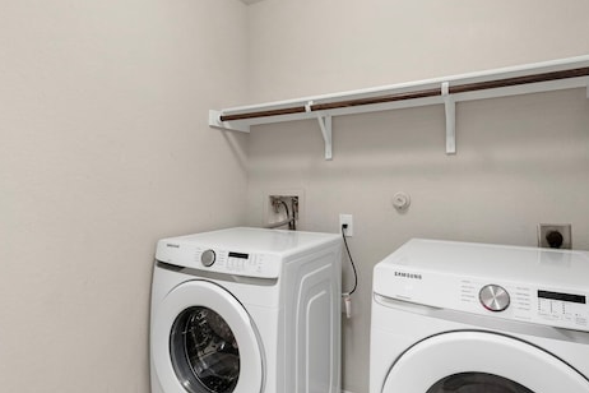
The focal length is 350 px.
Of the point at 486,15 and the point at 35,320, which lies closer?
the point at 35,320

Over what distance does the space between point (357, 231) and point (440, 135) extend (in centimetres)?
62

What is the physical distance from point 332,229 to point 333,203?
142mm

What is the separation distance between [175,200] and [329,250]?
30.9 inches

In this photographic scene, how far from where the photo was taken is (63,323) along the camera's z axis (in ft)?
4.05

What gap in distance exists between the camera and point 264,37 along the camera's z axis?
2.21 m

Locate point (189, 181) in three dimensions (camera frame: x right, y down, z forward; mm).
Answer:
(-554, -77, 1800)

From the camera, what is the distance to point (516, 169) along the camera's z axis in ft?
5.35

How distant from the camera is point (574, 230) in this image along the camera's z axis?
5.11 ft

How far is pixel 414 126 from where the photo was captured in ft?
5.97

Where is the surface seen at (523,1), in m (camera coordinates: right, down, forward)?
(0.97, -0.83, 1.60)

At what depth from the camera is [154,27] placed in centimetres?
160

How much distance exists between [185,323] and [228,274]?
0.38 meters

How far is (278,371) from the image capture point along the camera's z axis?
4.19 feet

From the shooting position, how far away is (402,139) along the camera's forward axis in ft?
6.06

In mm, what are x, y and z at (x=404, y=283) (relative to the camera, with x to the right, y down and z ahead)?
(315, 254, 1079)

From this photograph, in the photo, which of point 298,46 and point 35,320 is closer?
point 35,320

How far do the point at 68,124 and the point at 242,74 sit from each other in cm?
122

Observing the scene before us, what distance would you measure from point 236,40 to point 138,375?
1.91 meters

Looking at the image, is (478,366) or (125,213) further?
(125,213)

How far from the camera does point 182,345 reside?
1531mm

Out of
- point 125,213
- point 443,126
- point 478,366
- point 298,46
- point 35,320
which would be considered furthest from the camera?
point 298,46

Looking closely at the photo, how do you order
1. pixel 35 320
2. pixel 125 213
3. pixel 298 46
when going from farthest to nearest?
1. pixel 298 46
2. pixel 125 213
3. pixel 35 320
